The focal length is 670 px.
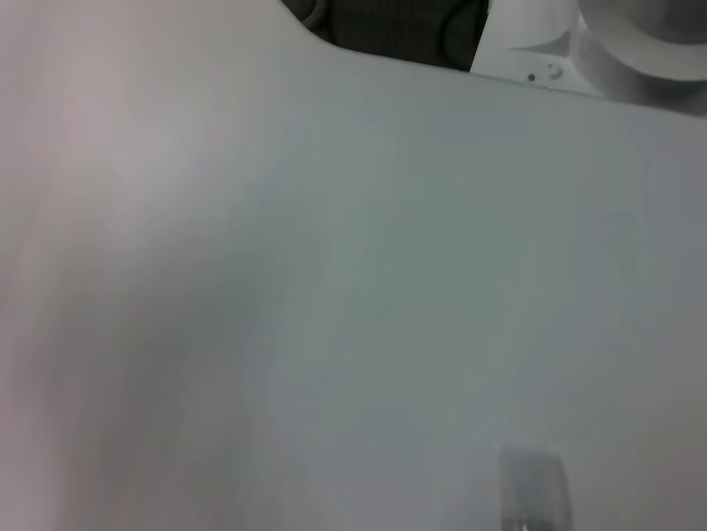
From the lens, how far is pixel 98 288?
0.903ft

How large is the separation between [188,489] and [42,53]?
7.92 inches

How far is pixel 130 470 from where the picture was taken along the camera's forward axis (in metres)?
0.257

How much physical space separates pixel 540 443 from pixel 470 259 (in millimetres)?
64

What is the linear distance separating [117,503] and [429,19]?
3.532 ft

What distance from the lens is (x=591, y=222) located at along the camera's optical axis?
0.730 feet

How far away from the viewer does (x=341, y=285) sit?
244 millimetres

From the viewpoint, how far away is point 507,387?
0.726ft

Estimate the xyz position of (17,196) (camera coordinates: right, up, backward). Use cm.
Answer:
(-14.3, 3.1, -29.5)

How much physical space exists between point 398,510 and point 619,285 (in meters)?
0.103

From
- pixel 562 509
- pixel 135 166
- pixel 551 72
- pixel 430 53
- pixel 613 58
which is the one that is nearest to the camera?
pixel 562 509

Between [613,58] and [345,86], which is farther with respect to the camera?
[613,58]

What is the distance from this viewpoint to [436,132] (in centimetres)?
24.4

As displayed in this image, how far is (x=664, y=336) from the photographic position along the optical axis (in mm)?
210

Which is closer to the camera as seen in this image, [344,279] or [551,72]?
[344,279]

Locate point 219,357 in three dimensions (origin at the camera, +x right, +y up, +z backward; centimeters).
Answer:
(-4.8, -3.4, -25.4)

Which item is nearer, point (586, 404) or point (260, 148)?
point (586, 404)

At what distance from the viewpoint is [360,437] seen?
0.233m

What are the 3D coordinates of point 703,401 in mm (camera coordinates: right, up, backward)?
(107, -40, -204)

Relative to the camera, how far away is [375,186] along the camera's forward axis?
0.247m

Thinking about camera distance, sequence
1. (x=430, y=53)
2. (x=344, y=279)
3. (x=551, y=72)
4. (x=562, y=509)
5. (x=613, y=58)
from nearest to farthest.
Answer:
(x=562, y=509), (x=344, y=279), (x=613, y=58), (x=551, y=72), (x=430, y=53)

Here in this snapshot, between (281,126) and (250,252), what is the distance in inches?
2.00

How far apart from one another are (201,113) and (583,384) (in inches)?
6.98
